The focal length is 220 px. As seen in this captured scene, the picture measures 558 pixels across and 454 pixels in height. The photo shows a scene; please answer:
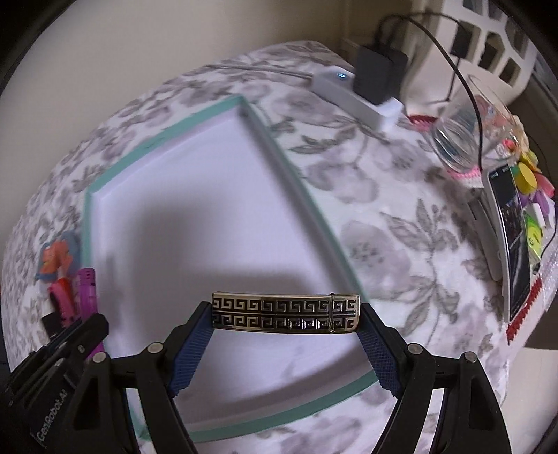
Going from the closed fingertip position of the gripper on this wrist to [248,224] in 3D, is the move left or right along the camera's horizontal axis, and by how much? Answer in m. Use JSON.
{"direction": "left", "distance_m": 0.029}

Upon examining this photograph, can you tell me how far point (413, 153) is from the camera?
193 millimetres

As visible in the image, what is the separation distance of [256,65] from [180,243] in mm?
310

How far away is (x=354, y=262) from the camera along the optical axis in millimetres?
165

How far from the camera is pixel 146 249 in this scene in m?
0.180

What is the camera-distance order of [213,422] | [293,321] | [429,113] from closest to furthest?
[293,321]
[213,422]
[429,113]

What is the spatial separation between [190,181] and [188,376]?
0.182m

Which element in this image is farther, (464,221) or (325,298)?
(464,221)

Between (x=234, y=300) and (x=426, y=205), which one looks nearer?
(x=234, y=300)

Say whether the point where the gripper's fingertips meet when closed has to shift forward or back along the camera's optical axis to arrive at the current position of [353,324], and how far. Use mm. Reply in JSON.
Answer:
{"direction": "back", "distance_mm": 29}

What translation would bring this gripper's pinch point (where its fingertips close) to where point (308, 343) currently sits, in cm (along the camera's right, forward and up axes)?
(1.8, 1.9, -3.6)

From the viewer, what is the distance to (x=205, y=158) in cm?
20.4

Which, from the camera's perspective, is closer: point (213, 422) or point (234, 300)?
point (234, 300)

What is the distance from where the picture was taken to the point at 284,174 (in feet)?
0.619

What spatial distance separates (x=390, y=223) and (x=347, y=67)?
0.290 meters

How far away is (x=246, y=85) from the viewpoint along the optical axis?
0.799ft

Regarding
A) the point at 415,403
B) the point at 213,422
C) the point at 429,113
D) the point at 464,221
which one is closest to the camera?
the point at 415,403

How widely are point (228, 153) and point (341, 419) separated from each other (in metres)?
0.269

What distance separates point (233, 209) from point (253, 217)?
2.1 cm

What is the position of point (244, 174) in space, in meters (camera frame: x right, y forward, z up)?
(-0.036, 0.193, 0.067)

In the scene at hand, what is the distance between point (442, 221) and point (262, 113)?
232 mm

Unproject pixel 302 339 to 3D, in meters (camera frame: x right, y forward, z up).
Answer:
(0.015, 0.149, -0.069)

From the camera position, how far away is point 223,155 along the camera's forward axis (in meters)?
0.203

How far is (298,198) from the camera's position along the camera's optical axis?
0.592ft

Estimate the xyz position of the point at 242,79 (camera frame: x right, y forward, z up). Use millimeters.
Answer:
(-60, 250, 251)

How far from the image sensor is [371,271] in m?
0.161

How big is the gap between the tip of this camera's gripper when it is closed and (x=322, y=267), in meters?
0.050
